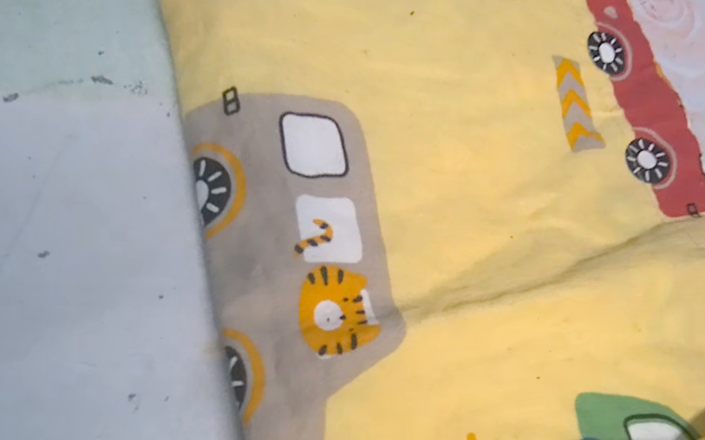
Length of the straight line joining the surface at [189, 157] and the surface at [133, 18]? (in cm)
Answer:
Around 4.3 centimetres.
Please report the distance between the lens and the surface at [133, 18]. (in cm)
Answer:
Its depth is about 18.2 centimetres.
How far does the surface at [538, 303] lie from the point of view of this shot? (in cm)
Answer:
About 14.8 centimetres.
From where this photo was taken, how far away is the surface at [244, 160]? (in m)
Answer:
Somewhere near 0.155 metres.
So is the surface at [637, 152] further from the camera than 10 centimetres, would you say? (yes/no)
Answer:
yes
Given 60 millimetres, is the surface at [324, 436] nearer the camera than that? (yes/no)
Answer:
no
